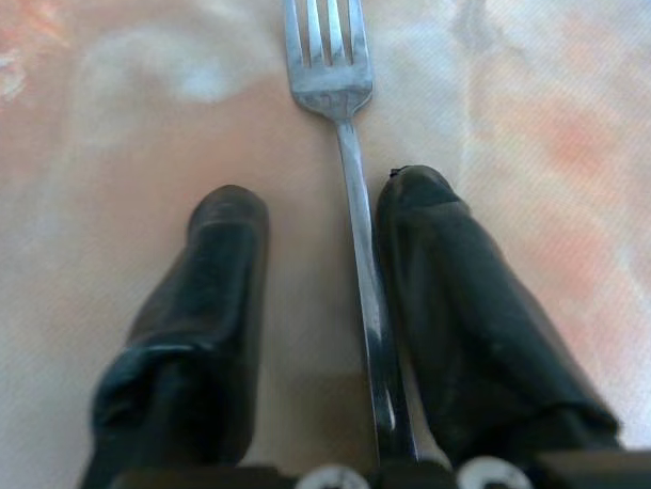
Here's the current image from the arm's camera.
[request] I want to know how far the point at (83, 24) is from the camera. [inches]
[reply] 5.0 in.
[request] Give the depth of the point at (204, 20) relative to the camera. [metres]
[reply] 0.126 m.
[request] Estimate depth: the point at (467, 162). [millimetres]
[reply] 107 mm.
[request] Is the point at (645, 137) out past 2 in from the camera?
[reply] Yes.
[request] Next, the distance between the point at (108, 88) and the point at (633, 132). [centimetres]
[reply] 14.1 cm.
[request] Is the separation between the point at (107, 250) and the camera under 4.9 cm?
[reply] No.
